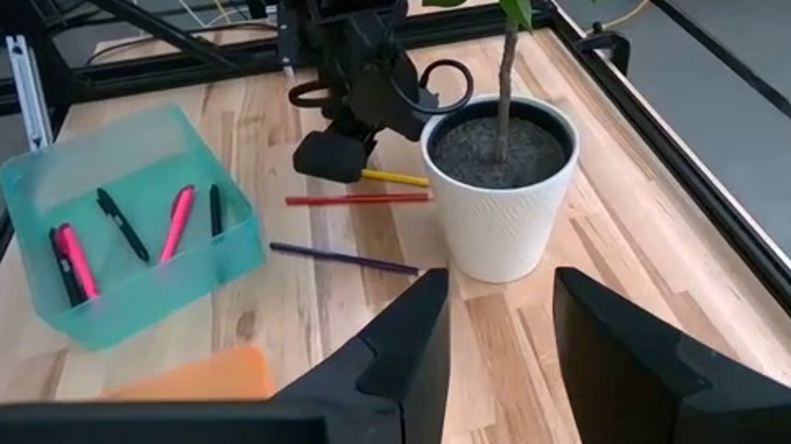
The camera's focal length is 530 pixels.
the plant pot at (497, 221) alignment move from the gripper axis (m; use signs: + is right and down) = [0.02, 0.11]
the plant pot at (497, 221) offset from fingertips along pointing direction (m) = 0.30
